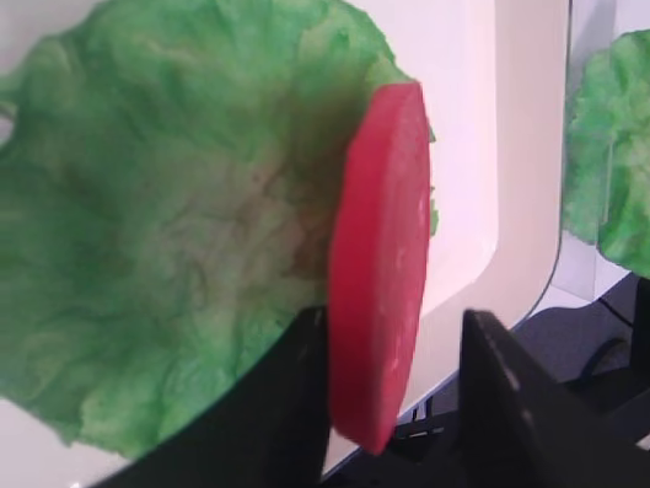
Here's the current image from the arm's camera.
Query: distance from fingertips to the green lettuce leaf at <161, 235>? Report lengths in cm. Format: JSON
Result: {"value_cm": 5.6}
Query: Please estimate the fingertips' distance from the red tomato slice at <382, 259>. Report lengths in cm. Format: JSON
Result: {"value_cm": 2.5}
